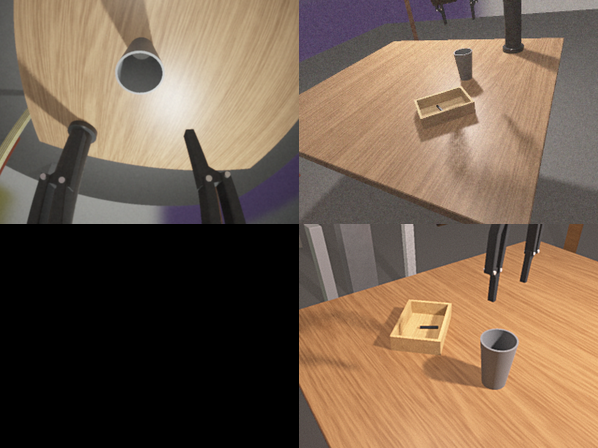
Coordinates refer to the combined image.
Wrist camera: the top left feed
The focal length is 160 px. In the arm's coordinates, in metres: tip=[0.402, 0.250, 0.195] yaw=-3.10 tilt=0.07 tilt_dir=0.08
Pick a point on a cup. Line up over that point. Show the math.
Cup: at (140, 68)
Where the gripper would land: (140, 51)
Offset right in the picture ≈ 0.000 m
Offset up in the picture ≈ -0.019 m
Picture right, in the arm's axes = (cos(yaw), sin(yaw)) = (cos(-3.10), sin(-3.10)) = (-0.999, -0.042)
Picture up, in the arm's axes = (-sin(yaw), cos(yaw)) = (0.042, -0.999)
Move = offset right * picture right + offset up * picture up = 0.000 * (-0.999, -0.042) + (-0.019) * (0.042, -0.999) = (-0.001, 0.019) m
Target = tip + move = (0.402, 0.250) + (-0.001, 0.019) = (0.401, 0.269) m
Length of the move = sqrt((-0.001)^2 + 0.019^2) = 0.019 m
Lined up before moving (within 0.02 m)? 0.019 < 0.02, so yes
